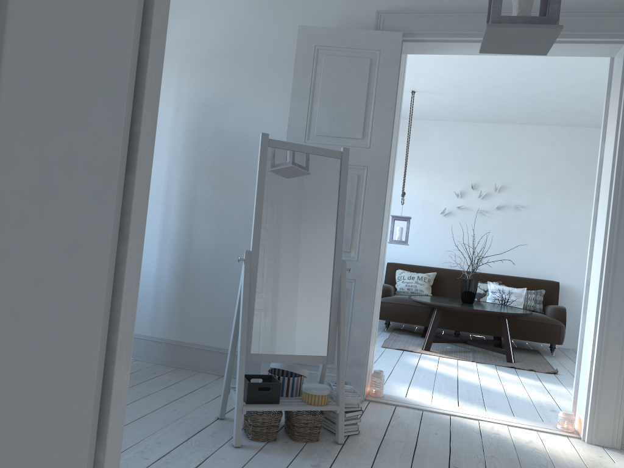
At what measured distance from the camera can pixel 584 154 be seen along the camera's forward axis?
22.4 feet

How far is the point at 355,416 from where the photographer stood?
2.83 m

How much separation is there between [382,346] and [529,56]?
9.95 ft

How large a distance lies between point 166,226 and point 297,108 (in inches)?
50.5

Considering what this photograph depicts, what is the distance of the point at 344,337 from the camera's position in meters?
2.76

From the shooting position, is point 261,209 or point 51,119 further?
point 261,209

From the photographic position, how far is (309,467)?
7.67ft

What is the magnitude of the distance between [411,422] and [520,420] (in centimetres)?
75

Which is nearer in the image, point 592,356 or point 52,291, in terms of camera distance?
point 52,291

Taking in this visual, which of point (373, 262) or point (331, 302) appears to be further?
point (373, 262)

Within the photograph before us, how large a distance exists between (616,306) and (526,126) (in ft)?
14.8

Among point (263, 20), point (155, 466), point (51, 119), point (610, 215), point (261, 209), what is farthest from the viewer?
point (263, 20)

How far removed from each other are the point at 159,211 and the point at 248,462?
2128 millimetres

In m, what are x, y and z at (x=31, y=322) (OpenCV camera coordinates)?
(-0.33, 0.09, 0.63)

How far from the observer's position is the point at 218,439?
8.34 ft

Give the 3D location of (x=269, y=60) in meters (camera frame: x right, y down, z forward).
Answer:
(-0.29, -1.26, 3.71)

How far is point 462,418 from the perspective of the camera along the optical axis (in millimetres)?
3301

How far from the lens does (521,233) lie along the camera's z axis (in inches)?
275

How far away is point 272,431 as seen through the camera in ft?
8.87

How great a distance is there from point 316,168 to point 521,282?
4.79 metres

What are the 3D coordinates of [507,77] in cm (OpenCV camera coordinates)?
(194, -165, 536)

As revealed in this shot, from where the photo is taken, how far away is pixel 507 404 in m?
3.77

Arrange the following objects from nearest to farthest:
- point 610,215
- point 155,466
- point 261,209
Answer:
point 155,466
point 261,209
point 610,215
